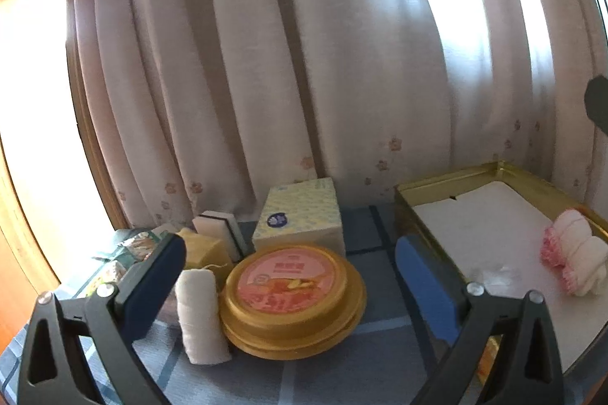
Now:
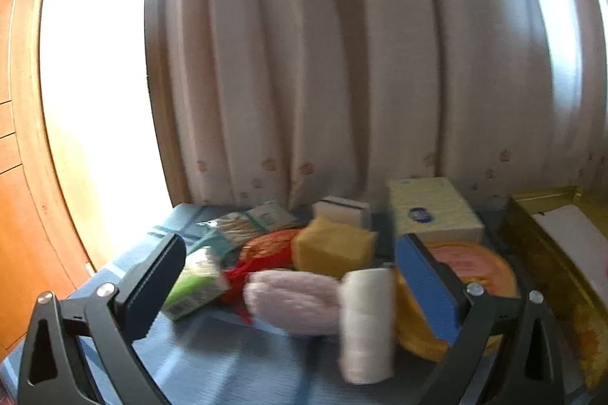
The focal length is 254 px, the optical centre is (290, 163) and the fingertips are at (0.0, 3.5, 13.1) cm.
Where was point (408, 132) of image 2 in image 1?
[277, 141]
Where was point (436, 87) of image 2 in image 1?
[298, 93]
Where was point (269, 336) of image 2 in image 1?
[157, 327]
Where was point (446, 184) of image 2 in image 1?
[325, 184]
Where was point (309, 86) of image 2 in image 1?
[178, 118]
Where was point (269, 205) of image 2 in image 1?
[170, 223]
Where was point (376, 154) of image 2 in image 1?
[252, 166]
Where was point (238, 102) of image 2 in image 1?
[135, 139]
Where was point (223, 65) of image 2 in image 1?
[117, 111]
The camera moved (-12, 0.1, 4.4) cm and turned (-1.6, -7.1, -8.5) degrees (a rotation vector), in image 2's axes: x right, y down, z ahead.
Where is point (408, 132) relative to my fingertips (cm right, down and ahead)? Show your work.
Same point in image 1: (277, 141)
Lens distortion: too large to triangulate
Depth by eye ≈ 29.6 cm
Right of the camera ≈ 15.0 cm
Down from the camera ≈ -4.0 cm
From the fingertips = (right, down, depth) - fingertips = (15.0, -4.0, 29.6) - (0.0, 3.5, 13.1) = (15.0, -7.5, 16.5) cm
Between the fingers? no
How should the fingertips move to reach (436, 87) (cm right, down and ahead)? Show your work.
Same point in image 1: (298, 93)
Lens distortion: too large to triangulate
Depth by eye ≈ 26.4 cm
Right of the camera ≈ 17.9 cm
Down from the camera ≈ -9.3 cm
From the fingertips = (right, down, depth) - fingertips = (17.9, -9.3, 26.4) - (0.0, 3.5, 13.1) = (17.9, -12.8, 13.3) cm
Between the fingers? no
